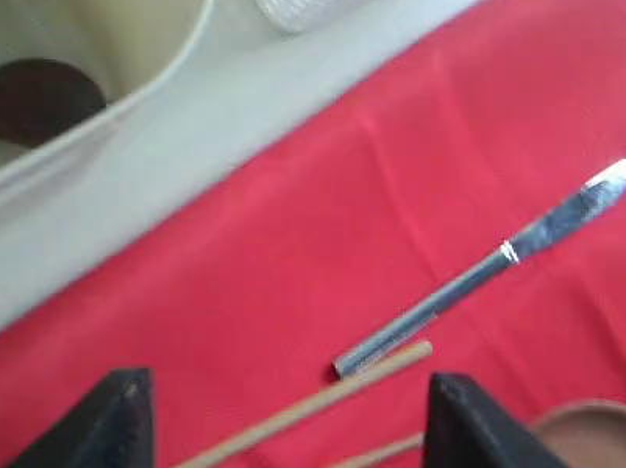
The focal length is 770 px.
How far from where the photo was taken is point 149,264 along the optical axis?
12.42 inches

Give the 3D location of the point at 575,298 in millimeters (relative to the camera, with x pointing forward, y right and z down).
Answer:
(404, 135, 33)

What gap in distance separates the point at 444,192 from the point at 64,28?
0.193 m

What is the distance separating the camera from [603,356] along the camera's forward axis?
40.5cm

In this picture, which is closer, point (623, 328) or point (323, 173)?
point (323, 173)

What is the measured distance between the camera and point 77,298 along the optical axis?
0.302 metres

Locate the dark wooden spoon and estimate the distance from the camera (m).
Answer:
[13,100], 0.291 m

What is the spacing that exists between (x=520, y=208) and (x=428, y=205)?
0.177ft

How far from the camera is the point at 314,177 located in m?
0.357

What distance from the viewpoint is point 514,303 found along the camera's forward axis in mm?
389

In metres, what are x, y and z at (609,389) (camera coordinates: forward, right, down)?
(0.403, 0.152, 0.080)

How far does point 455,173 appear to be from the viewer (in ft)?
1.274

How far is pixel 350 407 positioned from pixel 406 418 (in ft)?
0.094

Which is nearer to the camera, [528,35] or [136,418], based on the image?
[136,418]

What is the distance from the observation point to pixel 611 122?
16.96 inches

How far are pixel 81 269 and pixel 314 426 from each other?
12.2 centimetres

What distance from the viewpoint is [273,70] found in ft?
1.198

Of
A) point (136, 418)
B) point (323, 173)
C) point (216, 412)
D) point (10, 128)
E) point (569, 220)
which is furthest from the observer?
point (569, 220)
